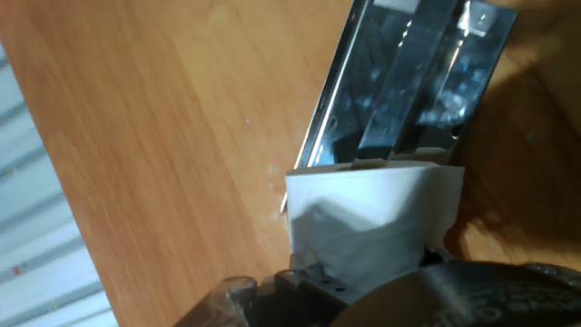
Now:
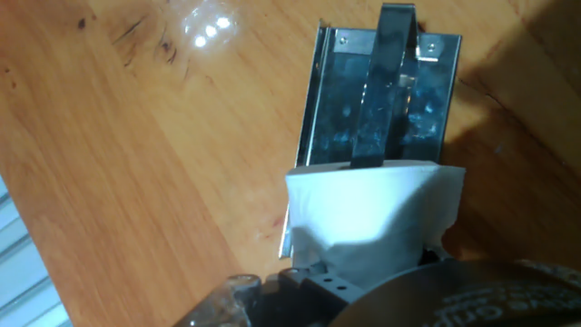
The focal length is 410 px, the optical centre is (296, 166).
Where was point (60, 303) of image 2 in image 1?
[72, 218]
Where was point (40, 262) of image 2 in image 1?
[54, 177]
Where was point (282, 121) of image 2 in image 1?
[308, 70]
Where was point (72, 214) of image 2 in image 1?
[86, 133]
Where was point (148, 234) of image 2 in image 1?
[160, 165]
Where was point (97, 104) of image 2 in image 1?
[117, 21]
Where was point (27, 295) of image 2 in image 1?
[40, 204]
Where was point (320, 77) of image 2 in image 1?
[355, 30]
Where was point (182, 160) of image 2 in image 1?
[200, 96]
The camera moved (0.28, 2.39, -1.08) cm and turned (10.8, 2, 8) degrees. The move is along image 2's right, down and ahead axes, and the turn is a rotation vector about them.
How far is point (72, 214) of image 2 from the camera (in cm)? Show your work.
Match in image 1: (86, 133)
Lens distortion: small
With the camera's turn undone = (86, 133) rotated by (-10.8, -2, -8) degrees = (68, 242)
Disparity in y = 242 − 214 = 28 px
Pixels from centre = 242 − 166 = 76 px
Depth = (focal length × move down − pixels from centre × move ahead) ÷ disparity = (410 × 2.39 − 76 × (-1.08)) ÷ 28 = (979.9 − (-82.08)) ÷ 28 = 1061.98 ÷ 28 = 37.9 cm
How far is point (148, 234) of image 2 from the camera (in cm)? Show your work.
Match in image 1: (160, 165)
Lens distortion: small
With the camera's turn undone = (160, 165) rotated by (-10.8, -2, -8) degrees = (147, 264)
Disparity in y = 264 − 234 = 30 px
Pixels from centre = 264 − 166 = 98 px
Depth = (focal length × move down − pixels from centre × move ahead) ÷ disparity = (410 × 2.39 − 98 × (-1.08)) ÷ 30 = (979.9 − (-105.84)) ÷ 30 = 1085.74 ÷ 30 = 36.2 cm
